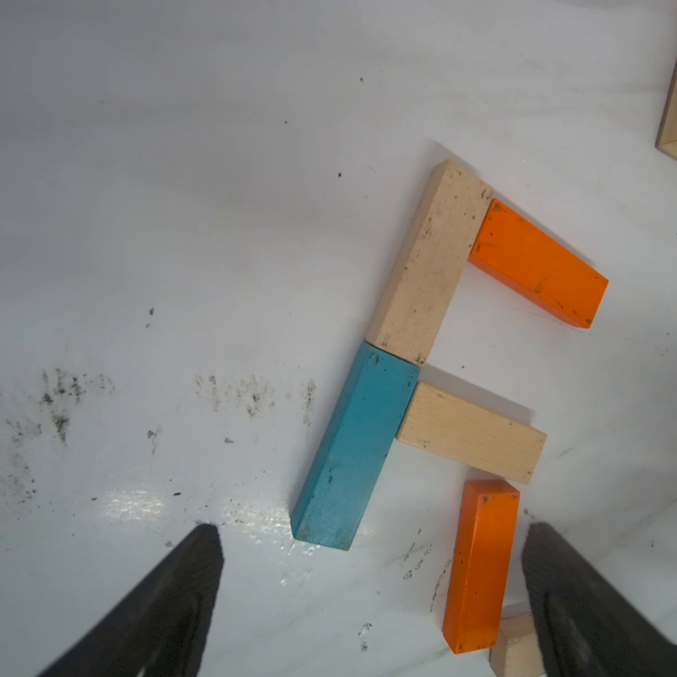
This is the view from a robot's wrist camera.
[request] Depth of the teal block near (381,384) from the viewer (cm)? No need to be exact.
[reply] 18 cm.
[request] Depth of the orange block near (513,251) from the viewer (cm)? No need to be exact.
[reply] 19 cm.
[request] Depth of the pale wooden block near (456,199) from the viewer (cm)? No need to be exact.
[reply] 18 cm.
